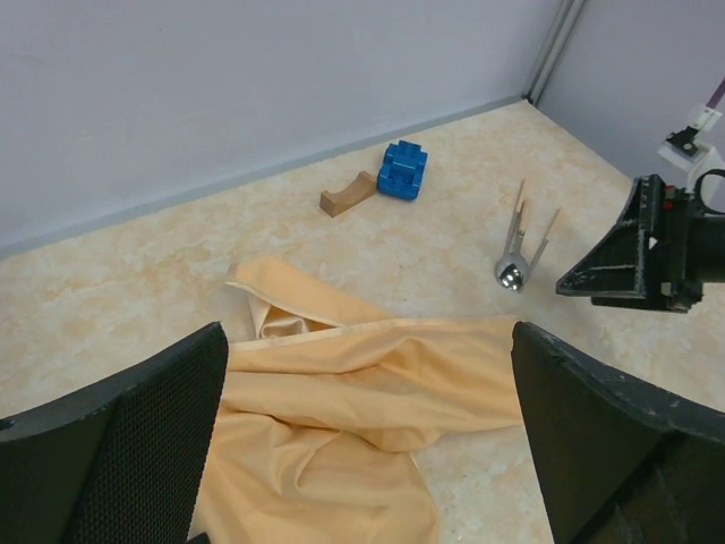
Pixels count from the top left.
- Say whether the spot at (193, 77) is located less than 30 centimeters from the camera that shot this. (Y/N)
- N
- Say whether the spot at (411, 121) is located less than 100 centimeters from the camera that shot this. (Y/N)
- Y
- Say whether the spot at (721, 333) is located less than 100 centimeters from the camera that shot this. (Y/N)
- Y
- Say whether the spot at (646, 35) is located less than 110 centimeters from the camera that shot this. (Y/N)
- Y
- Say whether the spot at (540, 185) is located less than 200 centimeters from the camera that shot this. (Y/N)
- Y
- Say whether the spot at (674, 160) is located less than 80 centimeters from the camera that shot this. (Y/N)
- Y
